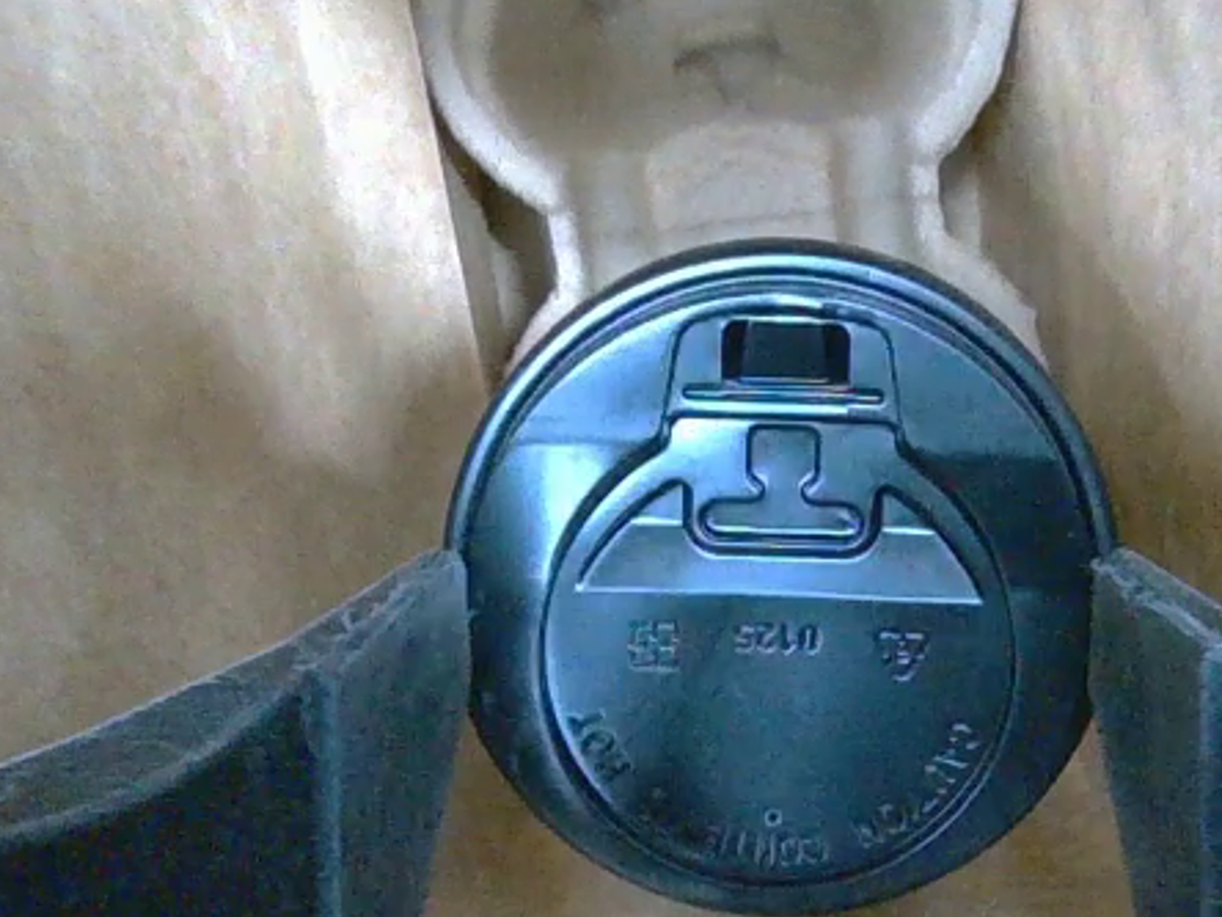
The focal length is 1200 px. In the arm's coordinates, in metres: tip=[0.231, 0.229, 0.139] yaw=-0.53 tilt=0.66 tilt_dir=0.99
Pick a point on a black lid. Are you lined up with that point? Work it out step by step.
Black lid: pixel (783, 516)
Spot straight below the gripper: (780, 573)
Error right in the image ≈ -0.001 m
Error up in the image ≈ 0.009 m
Image right, in the arm's axes = (cos(yaw), sin(yaw)) = (cos(-0.53), sin(-0.53)) = (0.863, -0.506)
Image up, in the arm's axes = (-sin(yaw), cos(yaw)) = (0.506, 0.863)
Move = error right × image right + error up × image up = -0.001 × (0.863, -0.506) + 0.009 × (0.506, 0.863) = (0.004, 0.008) m
New position = tip + move = (0.231, 0.229) + (0.004, 0.008) = (0.235, 0.237) m
Distance to move = √(0.004² + 0.008²) = 0.009 m
Lined up (within 0.02 m)? 0.009 < 0.02, so yes
